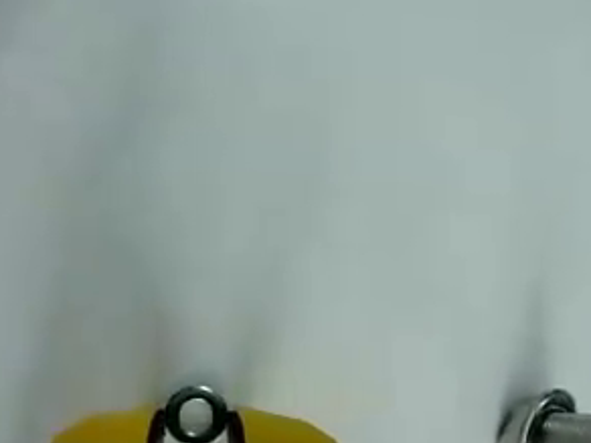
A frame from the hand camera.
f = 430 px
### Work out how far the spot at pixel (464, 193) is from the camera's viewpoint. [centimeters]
16.6 cm.

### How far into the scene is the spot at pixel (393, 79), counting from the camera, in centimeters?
17.5 cm.

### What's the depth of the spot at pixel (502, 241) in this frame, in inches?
6.5 in.

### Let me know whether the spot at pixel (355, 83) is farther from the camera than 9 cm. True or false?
True.

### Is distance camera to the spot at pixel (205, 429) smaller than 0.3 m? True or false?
True.

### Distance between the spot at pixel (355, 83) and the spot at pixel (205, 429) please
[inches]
5.4 in.

